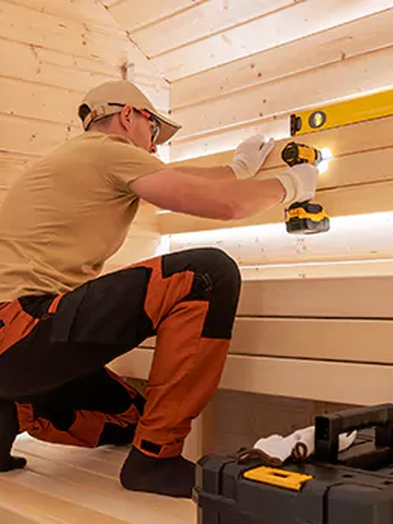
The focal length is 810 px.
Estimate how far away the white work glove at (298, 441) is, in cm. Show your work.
Edge pixels: (253, 449), (356, 431)
True size ≈ 17.6 cm
Size in pixels = sqrt((356 - 253)^2 + (449 - 431)^2) = 105 px
Distance from the camera = focal length * true size / size in pixels = 810 * 17.6 / 105 = 135.8 cm
